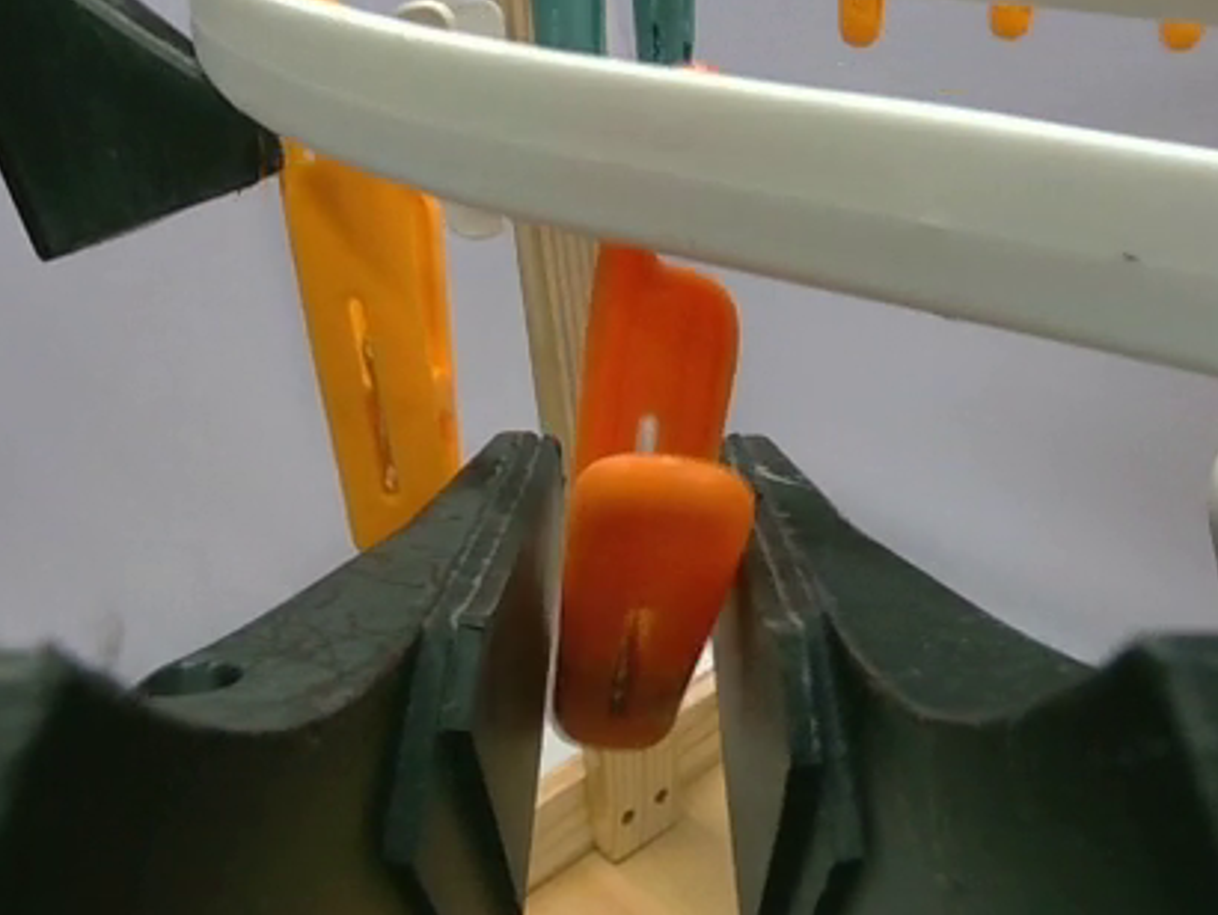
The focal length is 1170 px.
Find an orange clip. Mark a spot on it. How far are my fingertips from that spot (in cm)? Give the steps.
Where the fingertips would meet: pixel (618, 446), depth ≈ 14.9 cm
Orange clip: pixel (366, 236), depth ≈ 16.8 cm
Ahead = object depth - fingertip depth = 16.8 - 14.9 = 1.9 cm
Right of the fingertips ≈ -3.6 cm
Down from the fingertips ≈ -2.8 cm
Total distance = sqrt(ahead^2 + right^2 + down^2) = sqrt(1.9^2 + (-3.6)^2 + (-2.8)^2) = 4.9 cm
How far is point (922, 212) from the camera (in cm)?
9.0
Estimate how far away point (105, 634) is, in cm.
70.3
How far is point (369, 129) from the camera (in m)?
0.126
